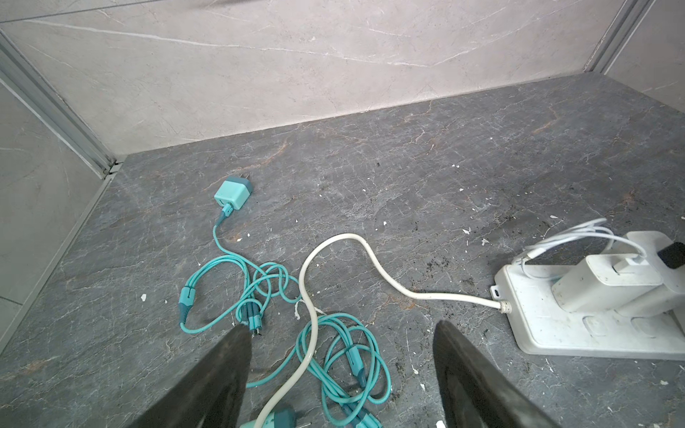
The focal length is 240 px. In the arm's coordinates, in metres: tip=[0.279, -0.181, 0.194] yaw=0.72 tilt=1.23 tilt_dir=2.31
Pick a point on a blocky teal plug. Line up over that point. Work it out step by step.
Blocky teal plug: at (232, 193)
Going straight down, the gripper lands at: (354, 400)
Offset right in the picture: about -0.184 m
Offset up in the picture: about 0.248 m
Picture right, in the arm's axes = (cos(yaw), sin(yaw)) = (cos(0.72), sin(0.72)) = (0.752, 0.659)
Picture up, in the arm's axes = (-sin(yaw), cos(yaw)) = (-0.659, 0.752)
Move = offset right * picture right + offset up * picture up = -0.184 * (0.752, 0.659) + 0.248 * (-0.659, 0.752) = (-0.302, 0.065) m
New position = tip + move = (0.279, -0.181) + (-0.302, 0.065) = (-0.023, -0.116) m
Length of the move = sqrt((-0.302)^2 + 0.065^2) = 0.309 m
Lined up before the move (within 0.02 m)? 0.309 >= 0.02, so no
